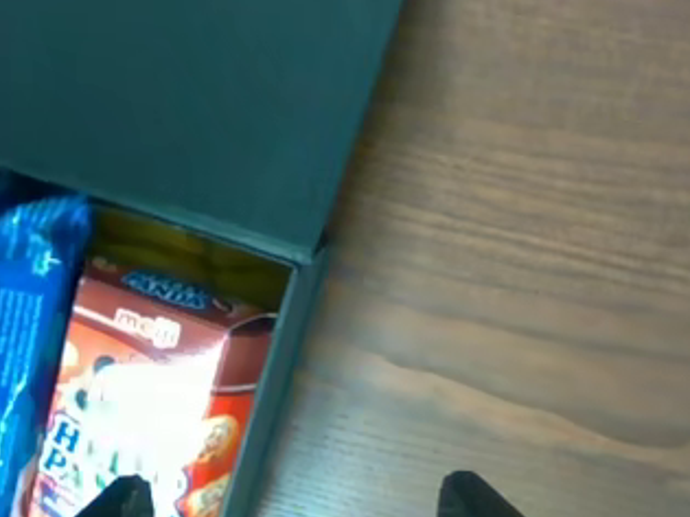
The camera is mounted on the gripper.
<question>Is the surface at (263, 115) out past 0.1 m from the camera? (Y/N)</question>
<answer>Y</answer>
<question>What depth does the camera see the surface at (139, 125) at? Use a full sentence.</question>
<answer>The surface at (139, 125) has a depth from the camera of 0.238 m.</answer>
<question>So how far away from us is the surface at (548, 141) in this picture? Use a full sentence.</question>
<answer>The estimated depth of the surface at (548, 141) from the camera is 0.296 m.</answer>
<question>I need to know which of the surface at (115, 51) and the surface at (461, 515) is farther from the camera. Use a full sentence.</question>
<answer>In terms of distance to the camera, between the surface at (115, 51) and the surface at (461, 515) the larger belongs to the surface at (115, 51).</answer>
